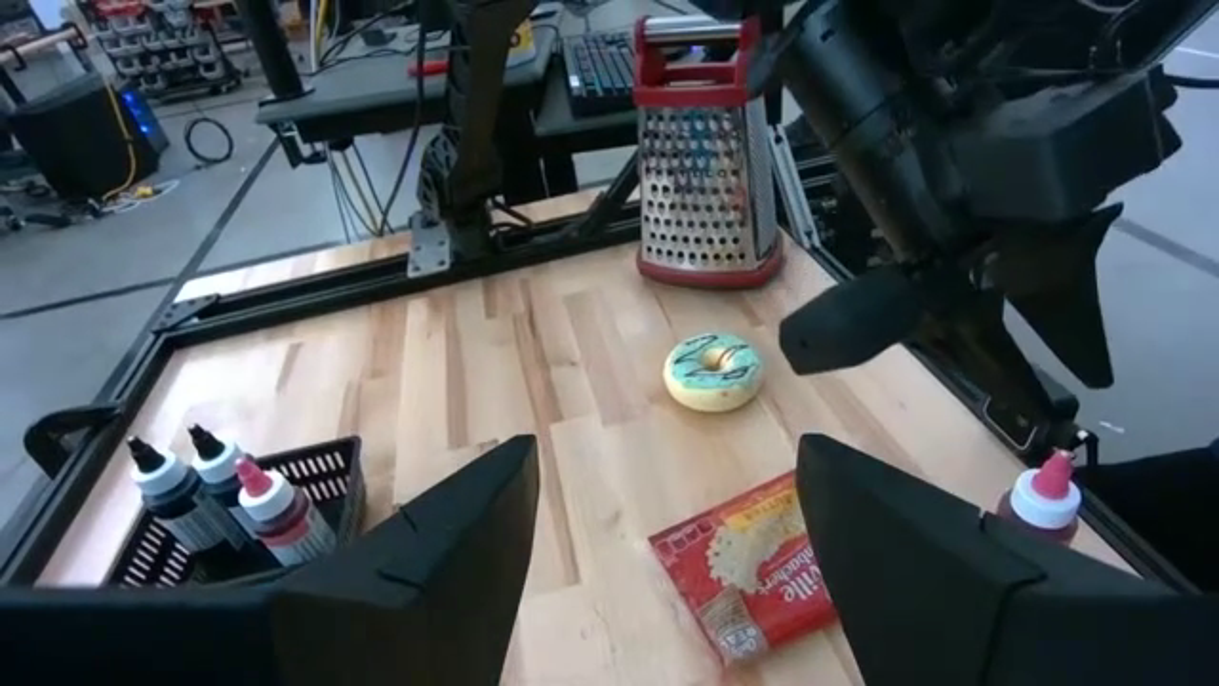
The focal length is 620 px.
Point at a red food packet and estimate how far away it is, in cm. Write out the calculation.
Location: (738, 561)
Endpoints: (720, 505), (783, 640)
Size in pixels = √((783 − 720)² + (640 − 505)²) = 149 px
Physical size ≈ 9.4 cm
Depth = focal length × physical size / size in pixels = 620 × 9.4 / 149 = 39.1 cm
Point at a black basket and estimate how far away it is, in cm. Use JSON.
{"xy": [319, 467], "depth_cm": 46.9}
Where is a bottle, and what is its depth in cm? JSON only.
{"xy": [294, 530], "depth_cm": 38.5}
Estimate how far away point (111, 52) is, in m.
4.737
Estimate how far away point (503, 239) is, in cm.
77.3
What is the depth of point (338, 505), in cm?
47.6
